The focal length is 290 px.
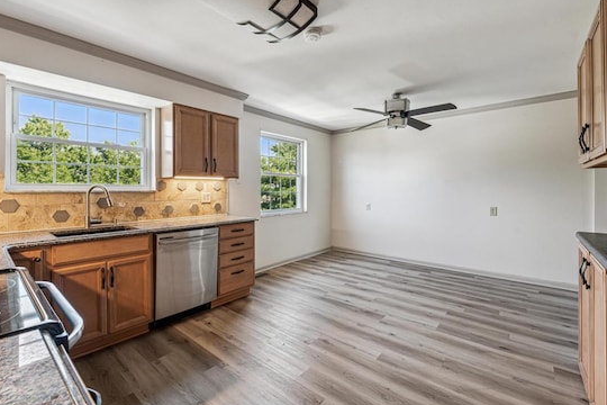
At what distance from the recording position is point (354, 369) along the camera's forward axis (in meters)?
2.19

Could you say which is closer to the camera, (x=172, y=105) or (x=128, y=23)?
(x=128, y=23)

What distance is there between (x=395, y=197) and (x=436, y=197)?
690 millimetres

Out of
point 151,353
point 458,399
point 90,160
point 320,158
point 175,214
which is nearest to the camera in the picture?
point 458,399

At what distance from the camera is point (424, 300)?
3.40 meters

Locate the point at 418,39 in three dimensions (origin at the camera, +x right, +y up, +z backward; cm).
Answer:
(95, 135, -238)

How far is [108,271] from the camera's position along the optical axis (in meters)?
2.37

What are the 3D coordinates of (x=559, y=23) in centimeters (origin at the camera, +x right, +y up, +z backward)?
(189, 133, -213)

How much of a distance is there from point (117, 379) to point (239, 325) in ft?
3.40

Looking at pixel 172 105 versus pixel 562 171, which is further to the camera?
pixel 562 171

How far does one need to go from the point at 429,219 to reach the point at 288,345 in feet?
10.8

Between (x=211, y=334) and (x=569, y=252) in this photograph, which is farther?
(x=569, y=252)

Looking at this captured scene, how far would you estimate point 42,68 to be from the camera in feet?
7.34

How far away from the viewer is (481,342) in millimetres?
2536

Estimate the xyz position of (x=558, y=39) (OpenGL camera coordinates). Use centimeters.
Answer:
(209, 134, -237)

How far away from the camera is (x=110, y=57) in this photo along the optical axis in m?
2.59

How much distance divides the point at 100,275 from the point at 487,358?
3057 mm

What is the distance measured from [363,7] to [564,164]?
3.50m

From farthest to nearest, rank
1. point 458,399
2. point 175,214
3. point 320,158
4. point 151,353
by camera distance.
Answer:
1. point 320,158
2. point 175,214
3. point 151,353
4. point 458,399

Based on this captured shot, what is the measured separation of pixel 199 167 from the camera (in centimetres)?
332

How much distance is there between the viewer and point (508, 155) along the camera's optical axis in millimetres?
4097

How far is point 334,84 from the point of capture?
11.2 ft

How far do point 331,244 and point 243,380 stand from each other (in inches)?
163
